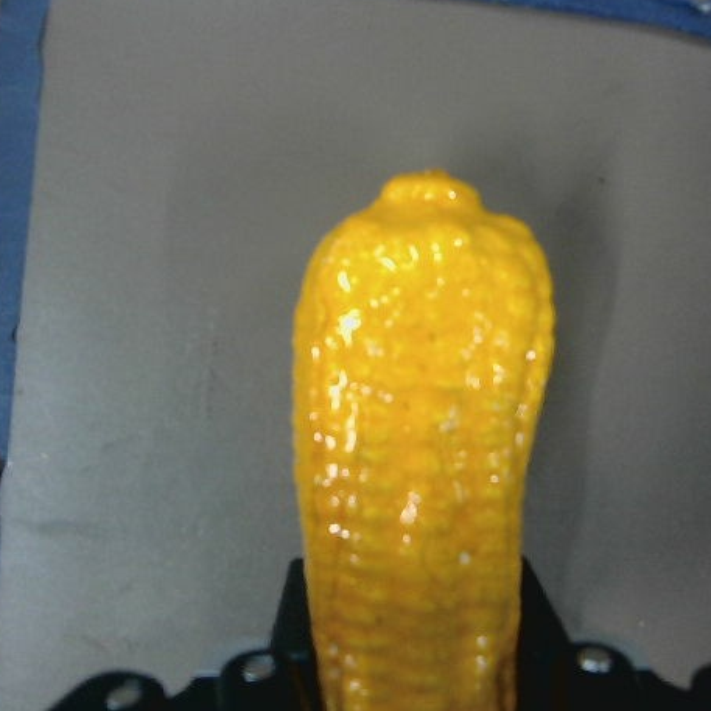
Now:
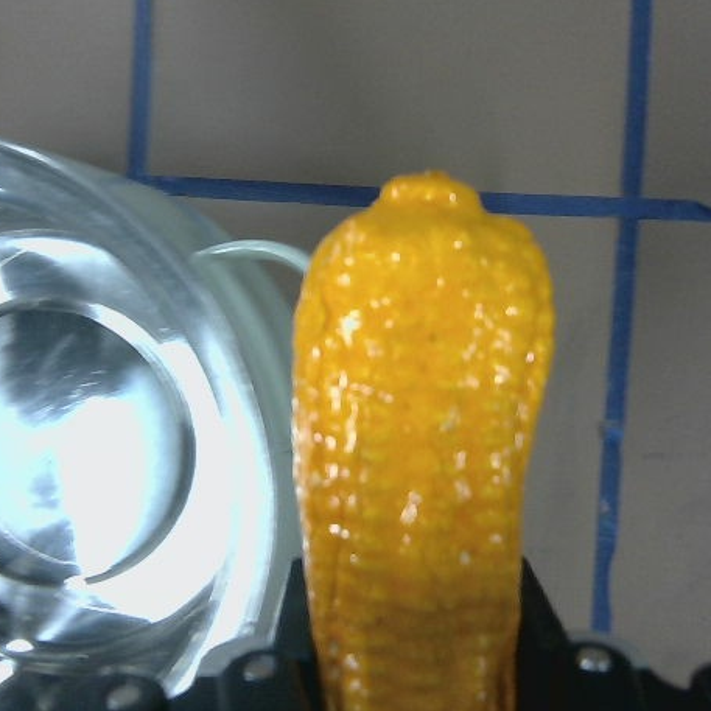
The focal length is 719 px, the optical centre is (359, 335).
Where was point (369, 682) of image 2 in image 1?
moved
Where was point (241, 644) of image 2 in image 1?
moved
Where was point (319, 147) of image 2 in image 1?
out of view
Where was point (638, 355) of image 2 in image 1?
[43, 292]
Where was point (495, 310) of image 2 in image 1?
moved
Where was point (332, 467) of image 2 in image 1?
moved
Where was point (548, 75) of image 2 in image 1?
out of view
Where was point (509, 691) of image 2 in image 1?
on the gripper
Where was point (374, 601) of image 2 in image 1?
moved
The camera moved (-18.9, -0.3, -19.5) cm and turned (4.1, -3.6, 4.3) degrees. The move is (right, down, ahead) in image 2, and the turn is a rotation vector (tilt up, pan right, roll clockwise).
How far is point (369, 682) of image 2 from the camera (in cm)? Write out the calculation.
In image 1: it moved, so can't triangulate
Depth ≈ 11.0 cm
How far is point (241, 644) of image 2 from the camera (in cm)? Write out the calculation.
In image 1: it moved, so can't triangulate
Depth ≈ 11.5 cm
